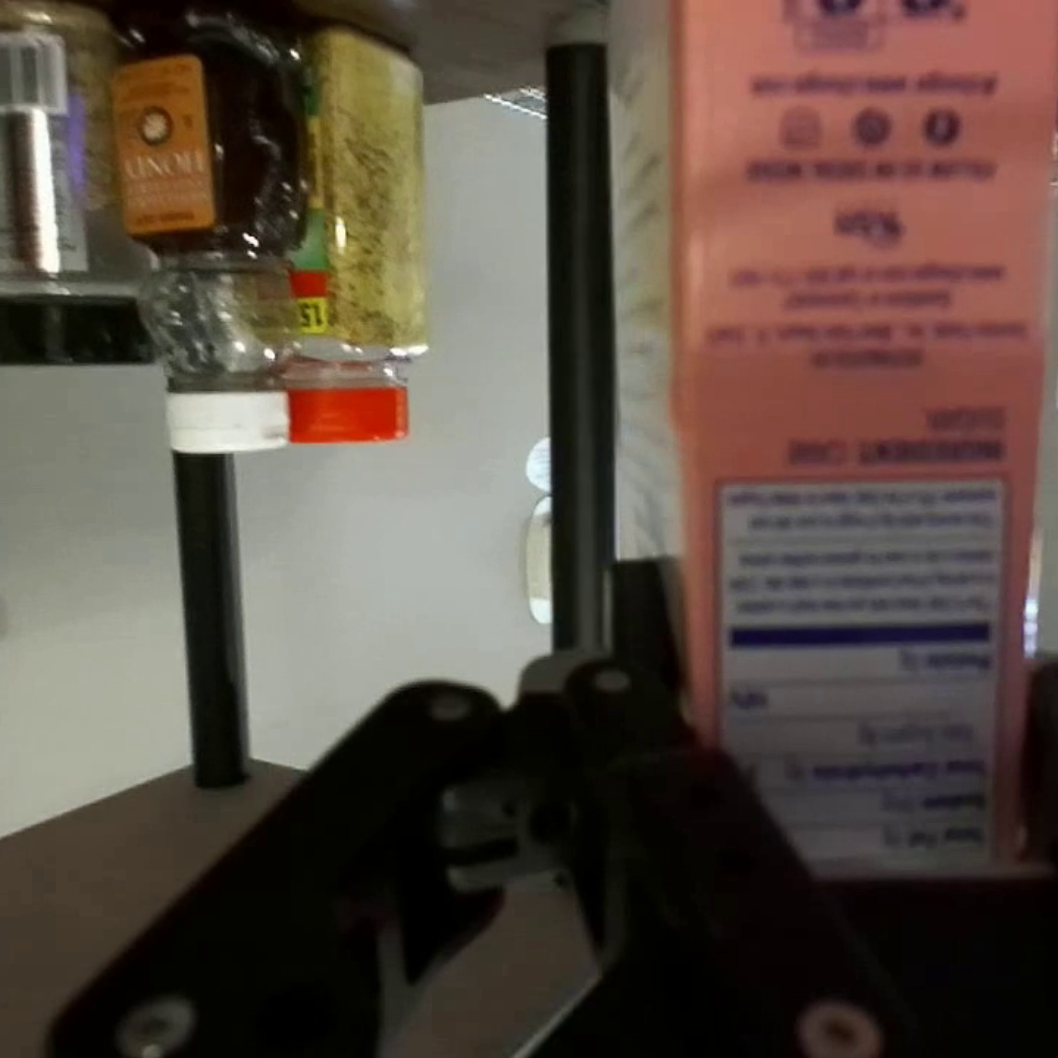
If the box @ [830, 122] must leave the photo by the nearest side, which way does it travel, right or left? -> right
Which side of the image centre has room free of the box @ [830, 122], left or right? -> left
